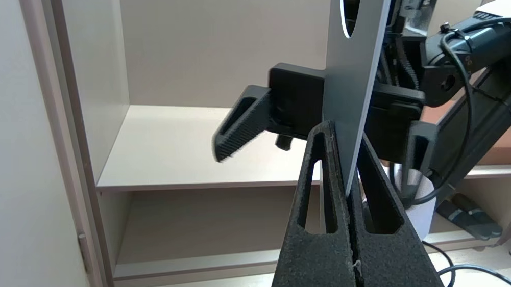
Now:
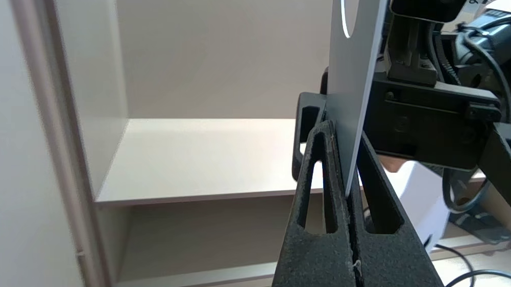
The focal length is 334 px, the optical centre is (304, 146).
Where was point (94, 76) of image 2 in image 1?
[96, 63]
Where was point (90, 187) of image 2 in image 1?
[91, 172]
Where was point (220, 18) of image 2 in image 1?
[223, 8]
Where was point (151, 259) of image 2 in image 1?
[149, 243]
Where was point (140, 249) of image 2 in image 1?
[139, 233]
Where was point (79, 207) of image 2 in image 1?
[81, 192]
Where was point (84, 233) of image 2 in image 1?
[85, 217]
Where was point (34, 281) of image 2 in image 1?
[38, 261]
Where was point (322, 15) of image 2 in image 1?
[324, 8]
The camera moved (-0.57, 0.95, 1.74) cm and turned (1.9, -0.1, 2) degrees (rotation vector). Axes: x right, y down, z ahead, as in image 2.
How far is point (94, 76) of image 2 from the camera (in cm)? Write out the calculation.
Match in image 1: (96, 63)
Lens distortion: small
Corrected for the turn = (96, 63) rotated by (-1.9, 0.1, -2) degrees = (96, 82)
Parallax in y = 82 − 76 = 6 px, too small to triangulate
Depth by eye ≈ 78.1 cm
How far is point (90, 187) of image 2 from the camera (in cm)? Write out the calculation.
Match in image 1: (91, 172)
Lens distortion: small
Corrected for the turn = (91, 172) rotated by (-1.9, 0.1, -2) degrees = (92, 191)
Parallax in y = 191 − 187 = 4 px, too small to triangulate
Depth by eye ≈ 74.1 cm
